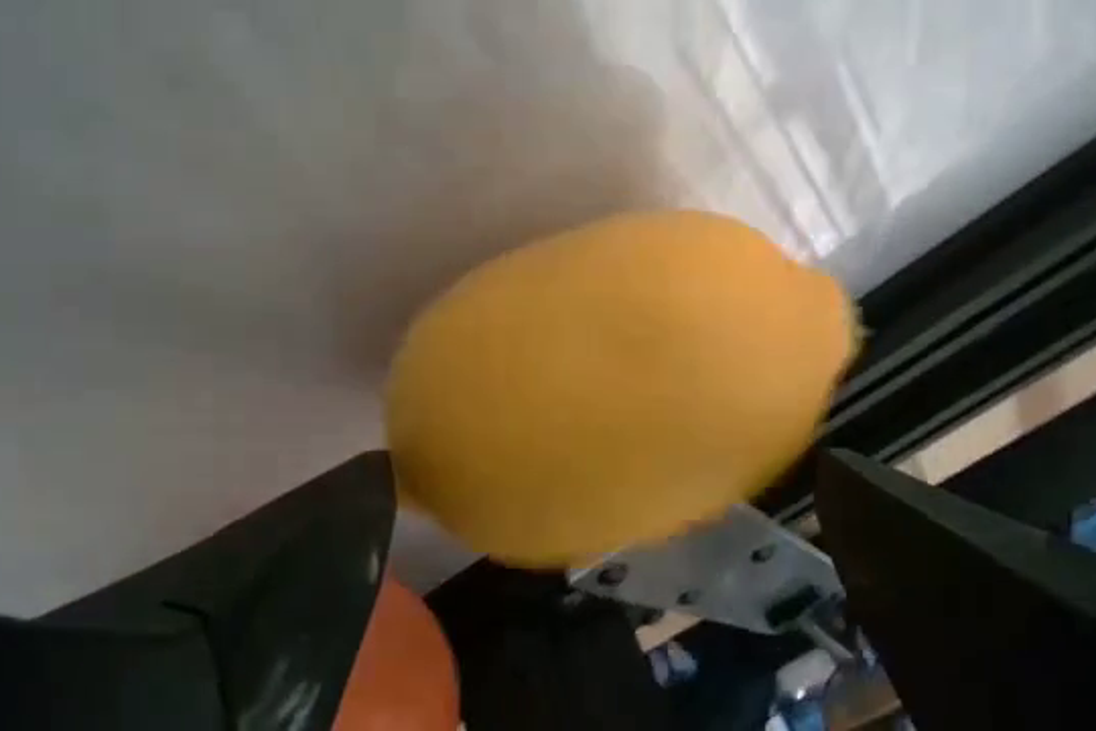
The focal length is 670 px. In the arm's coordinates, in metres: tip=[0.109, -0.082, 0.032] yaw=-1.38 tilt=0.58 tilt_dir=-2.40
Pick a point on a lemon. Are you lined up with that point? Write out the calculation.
Lemon: at (620, 386)
Where the gripper would land: (605, 482)
Gap right in the picture ≈ 0.003 m
Gap up in the picture ≈ 0.018 m
Picture right, in the arm's axes = (cos(yaw), sin(yaw)) = (cos(-1.38), sin(-1.38)) = (0.190, -0.982)
Picture up, in the arm's axes = (-sin(yaw), cos(yaw)) = (0.982, 0.190)
Move = gap right · picture right + gap up · picture up = 0.003 · (0.190, -0.982) + 0.018 · (0.982, 0.190) = (0.018, 0.000) m
New position = tip + move = (0.109, -0.082) + (0.018, 0.000) = (0.127, -0.082) m
Length of the move = √(0.018² + 0.000²) = 0.018 m
Lined up (within 0.02 m)? 0.018 < 0.02, so yes
